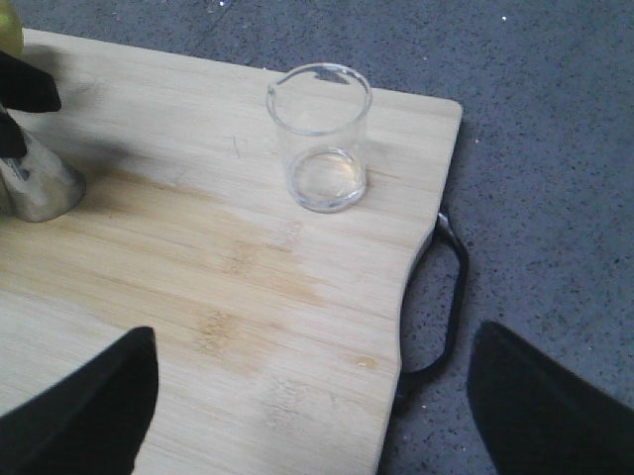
Is the gripper going to be short of the lemon even after moving 10cm in the direction it points? Yes or no?
Answer: Yes
The lemon is the target. How far do I shift sideways and vertically to align, in cm? Digits only. Use signs: + is left and up.
Answer: (+19.4, +7.2)
how much left or right till im lined up with the black handle
Report lengths in cm. Digits only. Count left as positive.
Answer: -3.8
In the direction the gripper is pointing, how far off is the black handle, in cm? Digits only.
Answer: 7.1
